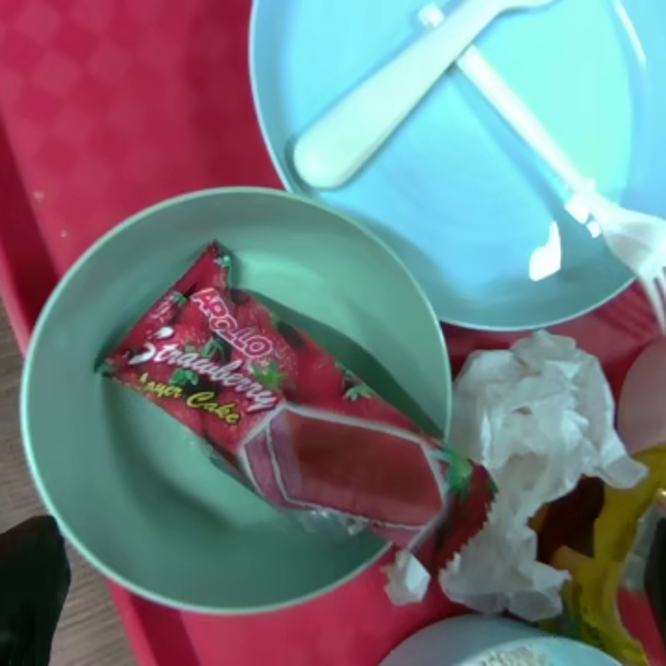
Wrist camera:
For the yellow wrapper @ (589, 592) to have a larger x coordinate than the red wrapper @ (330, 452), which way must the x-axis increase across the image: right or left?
right

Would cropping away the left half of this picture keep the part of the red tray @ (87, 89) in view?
no

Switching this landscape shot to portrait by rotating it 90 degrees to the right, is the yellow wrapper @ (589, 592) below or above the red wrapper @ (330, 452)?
below

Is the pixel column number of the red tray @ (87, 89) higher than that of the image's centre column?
no

